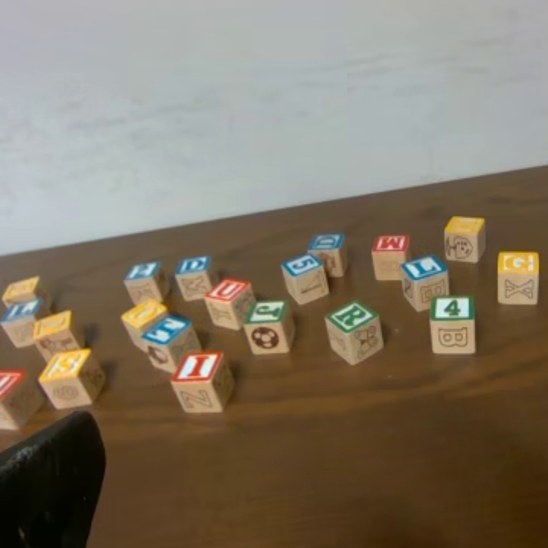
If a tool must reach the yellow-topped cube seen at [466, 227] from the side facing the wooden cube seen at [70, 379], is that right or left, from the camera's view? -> Left
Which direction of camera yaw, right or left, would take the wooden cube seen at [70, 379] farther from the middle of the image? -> Right
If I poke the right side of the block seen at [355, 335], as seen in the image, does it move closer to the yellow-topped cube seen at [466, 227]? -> No
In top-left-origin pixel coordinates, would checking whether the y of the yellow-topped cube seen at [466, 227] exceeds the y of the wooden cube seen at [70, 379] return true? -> No
